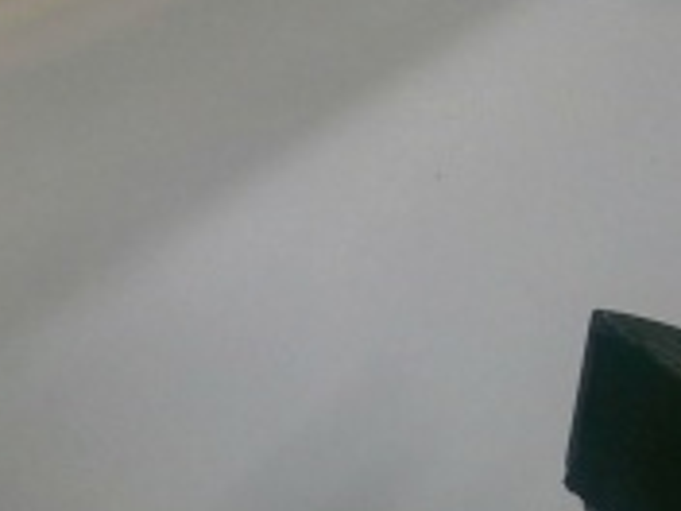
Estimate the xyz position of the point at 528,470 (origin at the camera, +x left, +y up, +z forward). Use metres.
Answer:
(-0.041, -0.049, 0.196)

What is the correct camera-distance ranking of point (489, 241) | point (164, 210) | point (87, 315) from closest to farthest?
point (87, 315)
point (164, 210)
point (489, 241)

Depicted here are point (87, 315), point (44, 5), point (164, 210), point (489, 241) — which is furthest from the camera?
point (44, 5)

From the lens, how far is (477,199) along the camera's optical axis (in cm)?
25.0

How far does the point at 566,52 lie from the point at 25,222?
0.198m

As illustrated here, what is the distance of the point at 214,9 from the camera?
27.9cm

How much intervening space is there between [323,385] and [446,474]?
0.034 m

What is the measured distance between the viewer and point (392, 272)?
0.734ft

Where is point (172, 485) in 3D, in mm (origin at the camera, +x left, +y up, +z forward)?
(35, -48, 170)

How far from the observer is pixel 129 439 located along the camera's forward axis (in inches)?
6.84

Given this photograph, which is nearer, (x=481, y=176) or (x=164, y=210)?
(x=164, y=210)

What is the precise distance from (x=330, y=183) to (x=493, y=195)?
0.048m

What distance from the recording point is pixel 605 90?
0.984 ft

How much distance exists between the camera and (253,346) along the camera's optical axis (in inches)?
7.78

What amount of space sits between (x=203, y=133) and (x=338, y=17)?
3.11 inches

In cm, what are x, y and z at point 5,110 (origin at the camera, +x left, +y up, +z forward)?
(9.4, 4.1, 22.7)

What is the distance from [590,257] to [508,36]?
0.323 feet

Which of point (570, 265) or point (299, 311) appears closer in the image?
point (299, 311)

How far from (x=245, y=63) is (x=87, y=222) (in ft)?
0.274

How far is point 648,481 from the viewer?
0.091m

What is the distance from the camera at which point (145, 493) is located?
16.7cm

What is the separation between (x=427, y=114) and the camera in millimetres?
270

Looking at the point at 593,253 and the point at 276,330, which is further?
the point at 593,253
